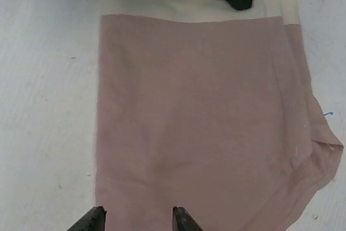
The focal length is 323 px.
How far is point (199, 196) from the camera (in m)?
0.25
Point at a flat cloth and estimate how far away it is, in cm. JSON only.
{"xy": [194, 123], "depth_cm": 24.8}
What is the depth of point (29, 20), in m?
0.26
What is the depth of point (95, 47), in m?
0.25
